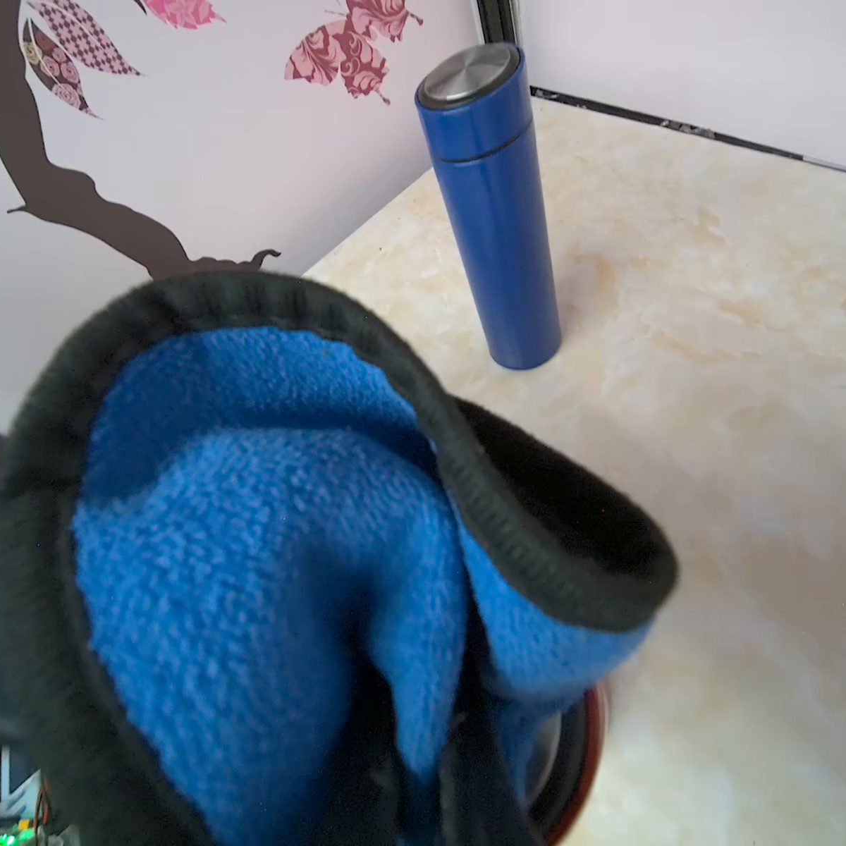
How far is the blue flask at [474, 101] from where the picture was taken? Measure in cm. The blue flask at [474, 101] sits 25 cm from the camera.
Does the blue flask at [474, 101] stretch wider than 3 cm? yes
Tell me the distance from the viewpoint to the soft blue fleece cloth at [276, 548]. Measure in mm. From where the picture was taken, the soft blue fleece cloth at [276, 548] is about 69 mm away.
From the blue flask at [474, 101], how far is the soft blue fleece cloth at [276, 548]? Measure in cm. The vector from the blue flask at [474, 101] to the soft blue fleece cloth at [276, 548] has a length of 26 cm.
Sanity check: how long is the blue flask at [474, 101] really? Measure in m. From one end to the other, the blue flask at [474, 101] is roughly 0.22 m.
